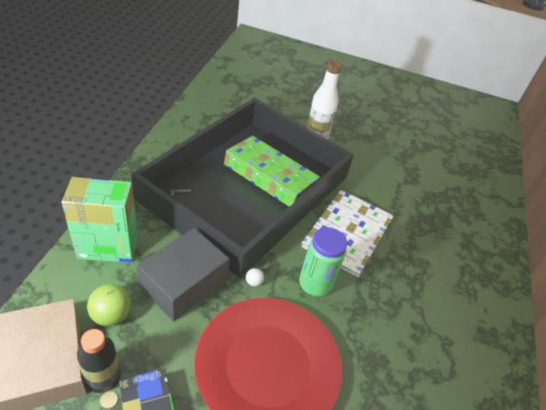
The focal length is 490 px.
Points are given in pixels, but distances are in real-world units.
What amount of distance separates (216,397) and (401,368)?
330mm

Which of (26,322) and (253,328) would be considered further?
(253,328)

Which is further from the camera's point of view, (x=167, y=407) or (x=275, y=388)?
(x=275, y=388)

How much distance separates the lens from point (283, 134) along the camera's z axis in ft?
4.039

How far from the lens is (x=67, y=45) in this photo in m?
2.605

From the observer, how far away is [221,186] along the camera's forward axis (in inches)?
43.70

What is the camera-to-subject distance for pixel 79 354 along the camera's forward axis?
0.712m

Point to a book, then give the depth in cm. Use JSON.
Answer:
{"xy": [355, 226], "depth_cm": 106.9}

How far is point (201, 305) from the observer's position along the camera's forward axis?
900 millimetres

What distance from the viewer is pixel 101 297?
0.814m

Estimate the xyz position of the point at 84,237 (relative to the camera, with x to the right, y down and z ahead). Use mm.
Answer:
(-339, 58, 887)

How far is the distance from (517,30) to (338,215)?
82.7 cm

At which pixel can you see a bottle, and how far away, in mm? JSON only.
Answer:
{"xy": [98, 361], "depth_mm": 707}

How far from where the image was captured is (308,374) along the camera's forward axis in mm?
831

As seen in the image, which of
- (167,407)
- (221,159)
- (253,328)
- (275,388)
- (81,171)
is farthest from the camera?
(81,171)

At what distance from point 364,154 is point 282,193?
0.305 metres

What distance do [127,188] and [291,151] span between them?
1.594 feet

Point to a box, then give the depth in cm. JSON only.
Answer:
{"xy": [30, 357], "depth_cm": 74.3}

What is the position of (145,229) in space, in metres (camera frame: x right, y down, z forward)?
(-0.260, 0.051, 1.002)

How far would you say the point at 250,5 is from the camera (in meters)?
1.597
